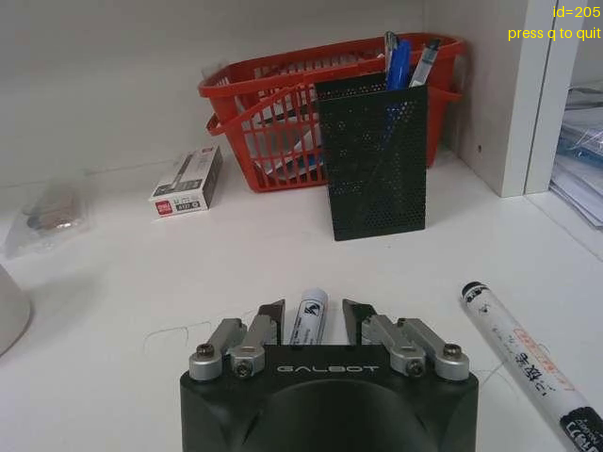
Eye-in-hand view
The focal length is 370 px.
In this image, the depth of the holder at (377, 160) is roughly 261 mm.
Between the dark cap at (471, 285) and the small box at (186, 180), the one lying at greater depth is the small box.
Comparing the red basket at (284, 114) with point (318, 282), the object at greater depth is the red basket at (284, 114).
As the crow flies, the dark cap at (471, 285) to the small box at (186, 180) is 304 mm.
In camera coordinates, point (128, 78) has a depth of 484 mm.
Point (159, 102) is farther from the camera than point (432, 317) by 289 mm.
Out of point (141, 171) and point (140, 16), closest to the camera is point (140, 16).
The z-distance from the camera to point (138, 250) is 334 mm.
